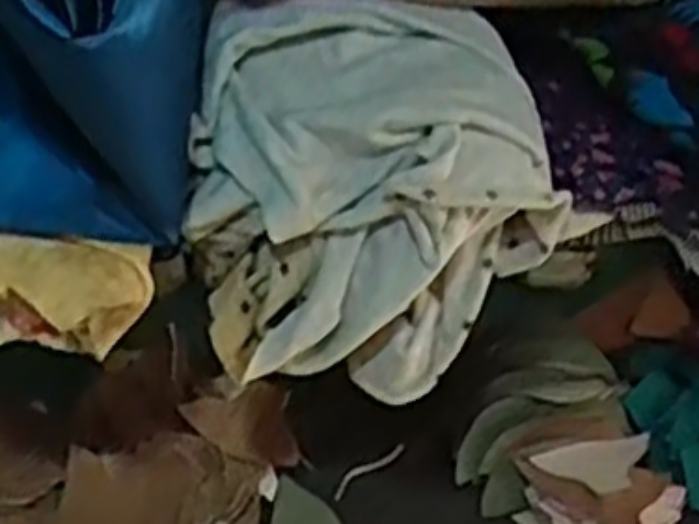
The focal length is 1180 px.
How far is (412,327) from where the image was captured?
622mm

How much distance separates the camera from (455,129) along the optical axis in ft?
1.86

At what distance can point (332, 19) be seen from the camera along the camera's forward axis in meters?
0.60

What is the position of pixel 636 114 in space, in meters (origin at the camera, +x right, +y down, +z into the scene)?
(0.155, -0.080, 0.629)

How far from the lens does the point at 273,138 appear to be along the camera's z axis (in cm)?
57.2

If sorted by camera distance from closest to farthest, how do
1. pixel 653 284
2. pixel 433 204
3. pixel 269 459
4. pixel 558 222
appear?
1. pixel 433 204
2. pixel 558 222
3. pixel 269 459
4. pixel 653 284

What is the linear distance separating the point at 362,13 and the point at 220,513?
1.130ft

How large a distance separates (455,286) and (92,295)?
0.18 metres

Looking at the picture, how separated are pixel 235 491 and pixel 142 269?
0.25 m

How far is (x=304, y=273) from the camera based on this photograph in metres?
0.60

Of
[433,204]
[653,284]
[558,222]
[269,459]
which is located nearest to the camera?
[433,204]

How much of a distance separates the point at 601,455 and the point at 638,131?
0.25 m

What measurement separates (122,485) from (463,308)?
29.1 cm

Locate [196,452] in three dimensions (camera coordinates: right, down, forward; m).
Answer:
(-0.099, 0.124, 0.778)

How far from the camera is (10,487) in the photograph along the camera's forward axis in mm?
785

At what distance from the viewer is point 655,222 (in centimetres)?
63.5

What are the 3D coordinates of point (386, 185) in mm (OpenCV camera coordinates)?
(18, -37, 570)

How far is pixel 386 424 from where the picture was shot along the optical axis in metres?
0.83

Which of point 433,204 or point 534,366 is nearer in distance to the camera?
point 433,204

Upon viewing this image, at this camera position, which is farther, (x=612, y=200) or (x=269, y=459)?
(x=269, y=459)

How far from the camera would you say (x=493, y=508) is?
786mm

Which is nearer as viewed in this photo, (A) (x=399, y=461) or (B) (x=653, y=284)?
(A) (x=399, y=461)

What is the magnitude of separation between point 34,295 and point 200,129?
114 millimetres
